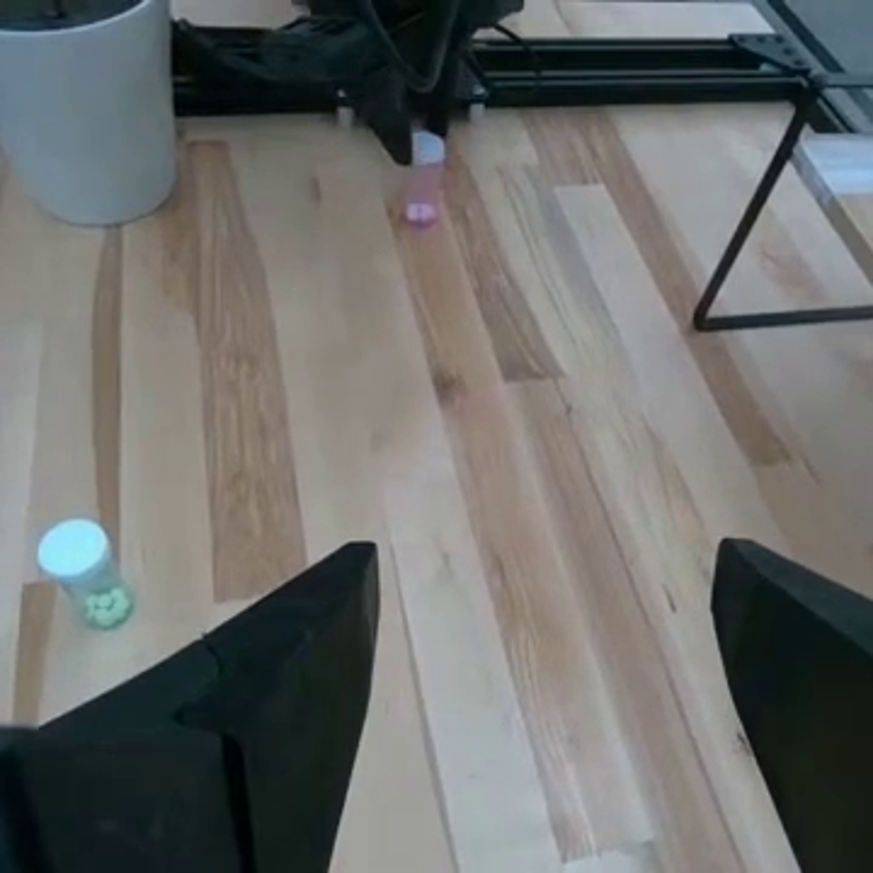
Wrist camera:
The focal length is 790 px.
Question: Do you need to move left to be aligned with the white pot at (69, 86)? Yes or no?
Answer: Yes

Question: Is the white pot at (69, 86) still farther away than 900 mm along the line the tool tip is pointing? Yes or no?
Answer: No

